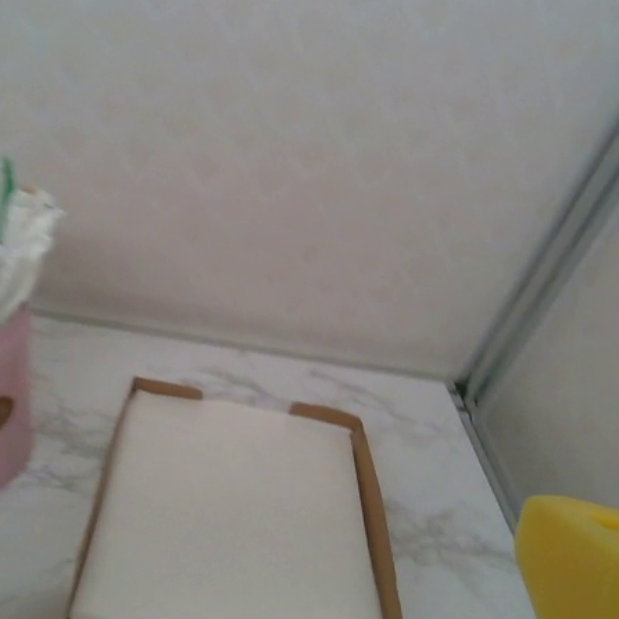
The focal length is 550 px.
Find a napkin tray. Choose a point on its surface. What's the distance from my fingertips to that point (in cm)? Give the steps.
Where the fingertips would meet: pixel (249, 519), depth ≈ 9.3 cm
Napkin tray: pixel (233, 529), depth ≈ 39.0 cm
Forward = object depth − fingertip depth = 39.0 − 9.3 = 29.7 cm
Right of the fingertips ≈ -1.0 cm
Down from the fingertips ≈ 12.1 cm
Total distance = √(forward² + right² + down²) = √(29.7² + (-1.0)² + 12.1²) = 32.1 cm
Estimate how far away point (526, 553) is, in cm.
9.1
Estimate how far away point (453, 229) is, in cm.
57.5
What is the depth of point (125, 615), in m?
0.319
